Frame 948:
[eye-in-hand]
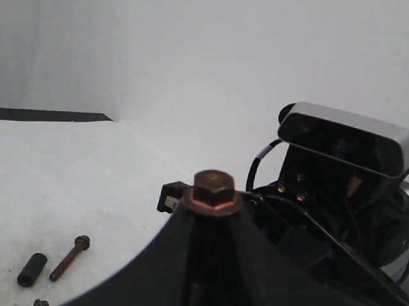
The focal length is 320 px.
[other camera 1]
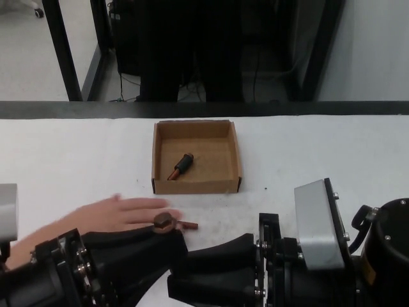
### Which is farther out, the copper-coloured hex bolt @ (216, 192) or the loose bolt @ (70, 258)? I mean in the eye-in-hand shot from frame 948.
the loose bolt

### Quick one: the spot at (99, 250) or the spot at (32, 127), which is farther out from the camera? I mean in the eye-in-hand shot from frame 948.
the spot at (32, 127)

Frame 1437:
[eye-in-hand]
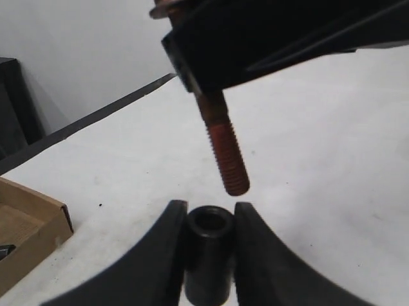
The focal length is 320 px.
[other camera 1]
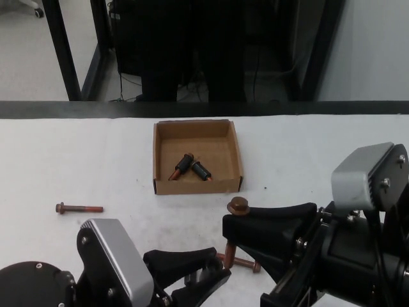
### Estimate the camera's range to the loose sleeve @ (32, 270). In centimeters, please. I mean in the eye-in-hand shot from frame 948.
~35.0 centimeters

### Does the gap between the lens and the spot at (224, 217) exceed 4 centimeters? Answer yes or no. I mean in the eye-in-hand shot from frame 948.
yes

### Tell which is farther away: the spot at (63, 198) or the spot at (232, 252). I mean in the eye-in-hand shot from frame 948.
the spot at (63, 198)

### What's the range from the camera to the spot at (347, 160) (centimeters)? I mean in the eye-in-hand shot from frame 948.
~18.4 centimeters

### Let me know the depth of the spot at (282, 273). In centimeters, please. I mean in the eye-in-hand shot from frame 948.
~7.3 centimeters

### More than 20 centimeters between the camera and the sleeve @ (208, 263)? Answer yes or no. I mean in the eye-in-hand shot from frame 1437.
no

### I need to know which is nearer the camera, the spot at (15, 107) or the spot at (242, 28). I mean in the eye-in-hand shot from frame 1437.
the spot at (242, 28)

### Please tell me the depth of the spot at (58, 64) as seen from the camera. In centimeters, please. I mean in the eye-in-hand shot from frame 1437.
~114.5 centimeters

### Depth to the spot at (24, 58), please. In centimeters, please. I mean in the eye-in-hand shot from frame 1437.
~124.0 centimeters

